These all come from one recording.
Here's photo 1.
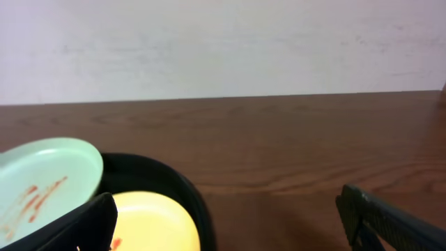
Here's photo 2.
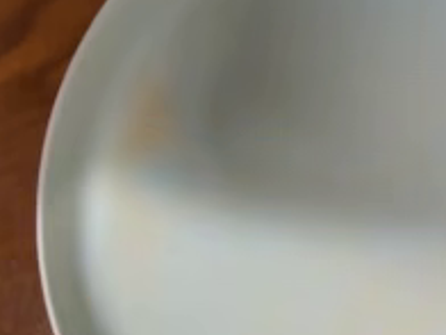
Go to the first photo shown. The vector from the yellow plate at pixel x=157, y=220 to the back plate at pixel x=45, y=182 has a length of 18.6cm.
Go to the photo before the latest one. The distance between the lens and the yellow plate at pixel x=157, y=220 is 27.6cm.
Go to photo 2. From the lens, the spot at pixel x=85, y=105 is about 20.6cm away.
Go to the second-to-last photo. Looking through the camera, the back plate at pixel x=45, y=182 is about 32.5cm away.
